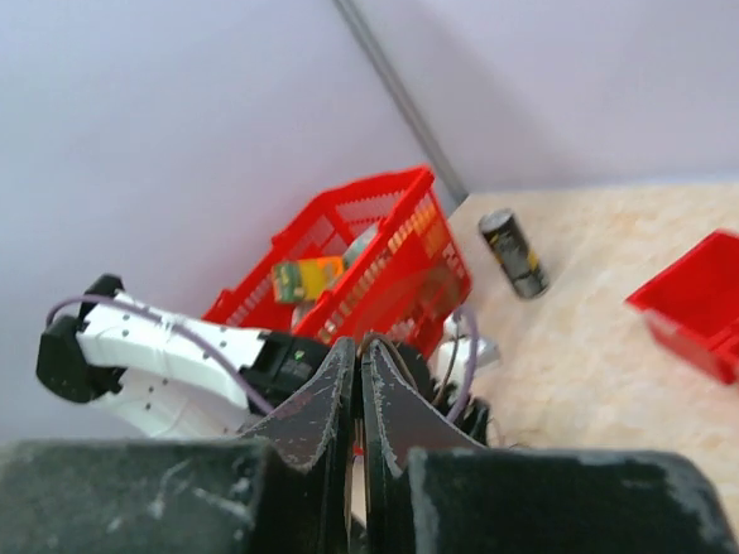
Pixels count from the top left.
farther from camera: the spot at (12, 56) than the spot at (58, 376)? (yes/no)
yes
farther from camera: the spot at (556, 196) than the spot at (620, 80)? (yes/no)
yes
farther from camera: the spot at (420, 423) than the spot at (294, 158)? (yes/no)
no
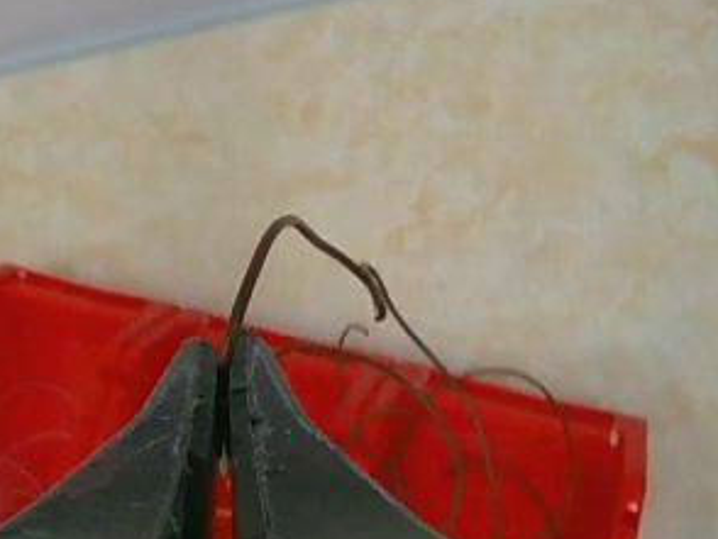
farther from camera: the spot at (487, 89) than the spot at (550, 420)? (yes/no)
yes
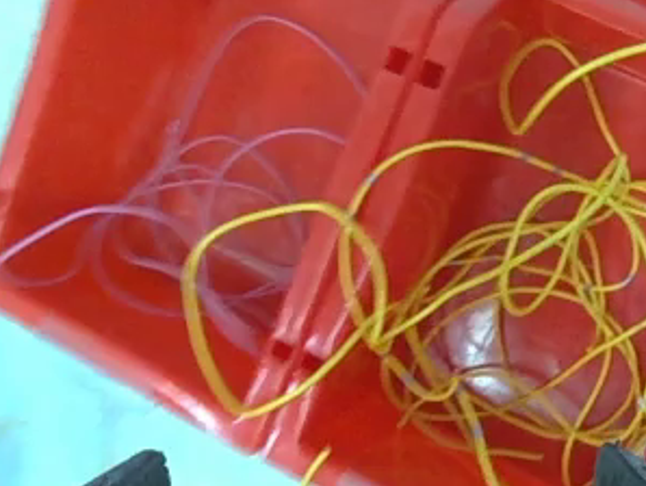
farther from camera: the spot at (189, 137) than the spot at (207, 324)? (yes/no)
yes
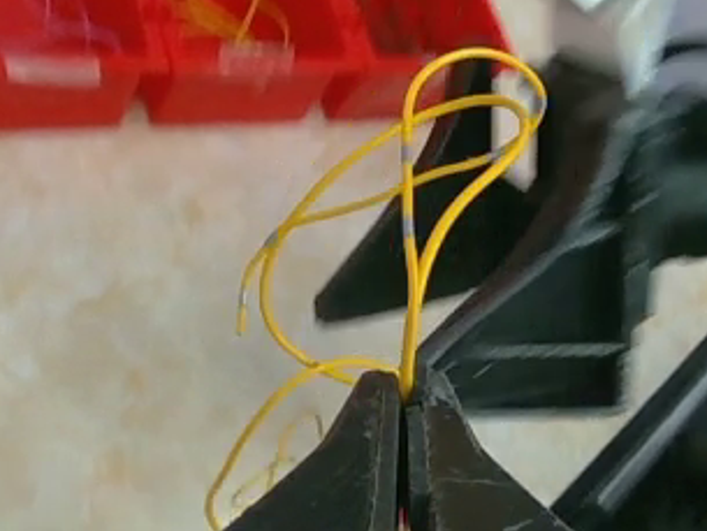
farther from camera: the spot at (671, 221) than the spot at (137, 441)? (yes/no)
no
